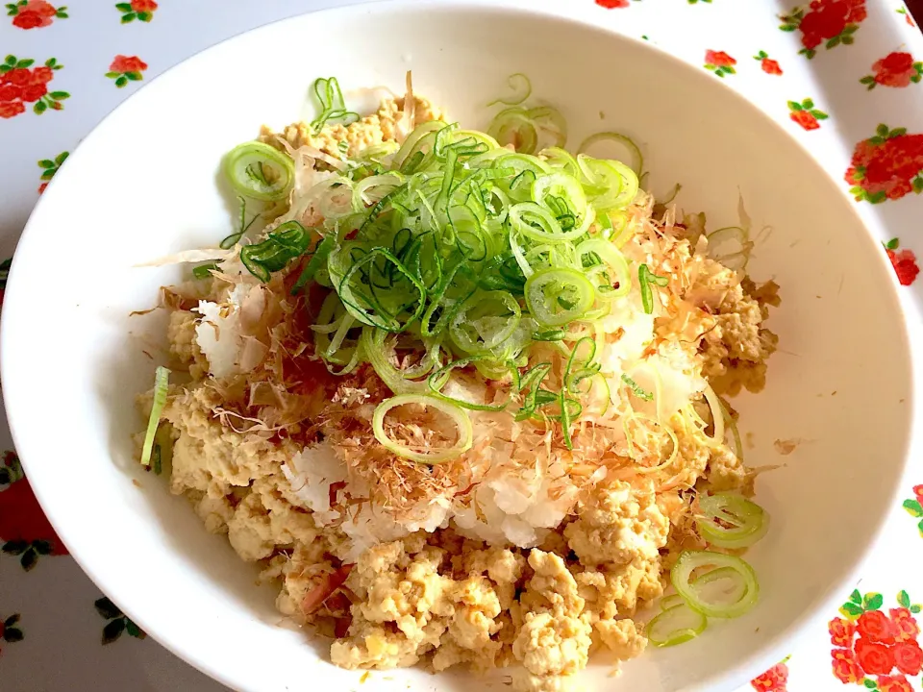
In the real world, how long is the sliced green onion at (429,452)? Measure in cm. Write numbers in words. Two centimetres
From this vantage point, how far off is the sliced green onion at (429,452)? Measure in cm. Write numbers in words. Twenty-two centimetres
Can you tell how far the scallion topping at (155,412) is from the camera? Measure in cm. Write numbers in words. Twenty-three centimetres
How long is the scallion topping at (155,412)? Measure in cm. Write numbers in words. Two centimetres
